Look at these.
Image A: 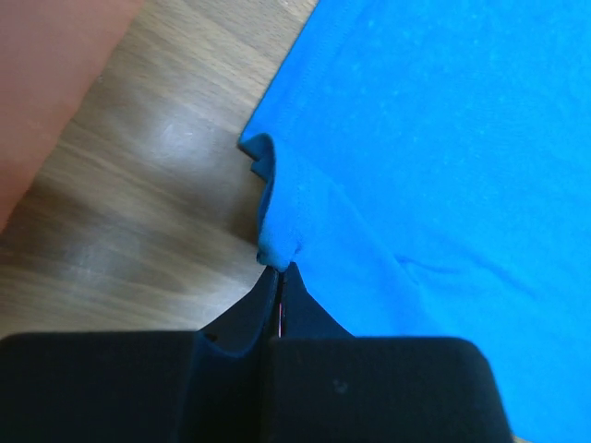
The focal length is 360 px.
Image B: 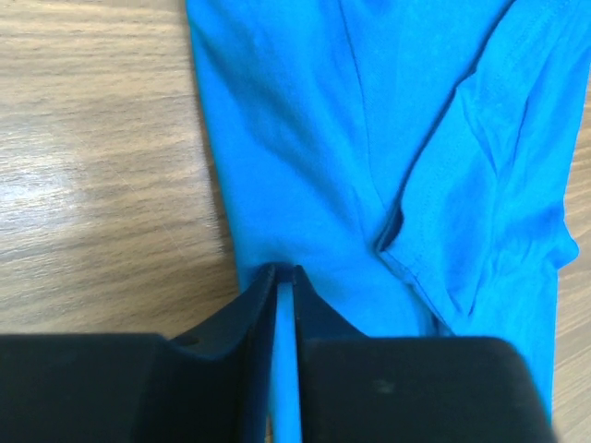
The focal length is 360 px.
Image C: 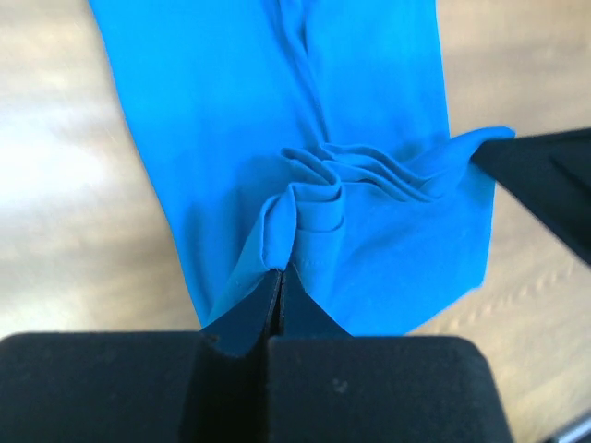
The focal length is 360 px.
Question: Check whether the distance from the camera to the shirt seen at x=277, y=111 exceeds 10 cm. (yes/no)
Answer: Yes.

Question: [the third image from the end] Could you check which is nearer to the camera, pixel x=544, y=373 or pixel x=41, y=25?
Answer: Pixel x=41, y=25, I think.

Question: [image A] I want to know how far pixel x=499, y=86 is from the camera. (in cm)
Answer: Approximately 23.6 cm.

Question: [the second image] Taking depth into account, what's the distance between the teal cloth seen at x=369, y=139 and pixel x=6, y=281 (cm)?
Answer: Somewhere around 14.2 cm.

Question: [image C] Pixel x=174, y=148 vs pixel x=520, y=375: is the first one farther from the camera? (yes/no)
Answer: No.

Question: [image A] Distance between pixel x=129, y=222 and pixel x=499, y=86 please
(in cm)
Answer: Straight line: 23.9 cm.

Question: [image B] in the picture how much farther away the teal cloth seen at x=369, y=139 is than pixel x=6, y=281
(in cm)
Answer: 4.5 cm farther.

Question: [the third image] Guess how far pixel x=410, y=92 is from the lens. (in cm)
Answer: Estimated at 24.7 cm.

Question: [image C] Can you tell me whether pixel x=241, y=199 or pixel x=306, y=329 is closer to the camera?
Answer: Pixel x=306, y=329, I think.

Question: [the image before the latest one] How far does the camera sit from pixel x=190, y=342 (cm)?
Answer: Roughly 7.0 cm from the viewpoint.

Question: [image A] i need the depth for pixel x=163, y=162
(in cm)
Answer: Looks like 16.9 cm.

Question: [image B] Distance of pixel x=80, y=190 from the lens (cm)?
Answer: I'd say 11.6 cm.

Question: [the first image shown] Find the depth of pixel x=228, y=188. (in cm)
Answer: It's 18.2 cm away.

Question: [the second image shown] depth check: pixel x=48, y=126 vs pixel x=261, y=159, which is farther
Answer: Pixel x=261, y=159.

